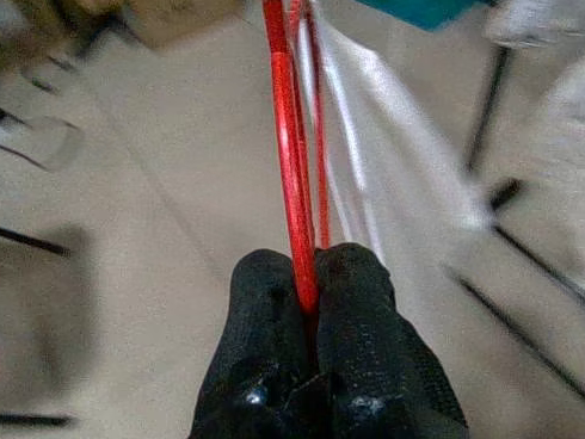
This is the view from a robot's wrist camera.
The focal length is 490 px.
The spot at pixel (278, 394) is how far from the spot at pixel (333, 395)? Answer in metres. About 0.007 m.
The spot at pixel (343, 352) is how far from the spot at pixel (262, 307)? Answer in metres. About 0.015 m.
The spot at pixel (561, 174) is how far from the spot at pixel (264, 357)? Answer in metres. About 0.487 m.
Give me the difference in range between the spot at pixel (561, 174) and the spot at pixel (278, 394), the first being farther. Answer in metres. About 0.408 m.
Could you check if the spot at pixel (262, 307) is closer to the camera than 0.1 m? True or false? True.
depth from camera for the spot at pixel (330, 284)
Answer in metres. About 0.079 m.
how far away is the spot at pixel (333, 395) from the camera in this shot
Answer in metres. About 0.062 m.
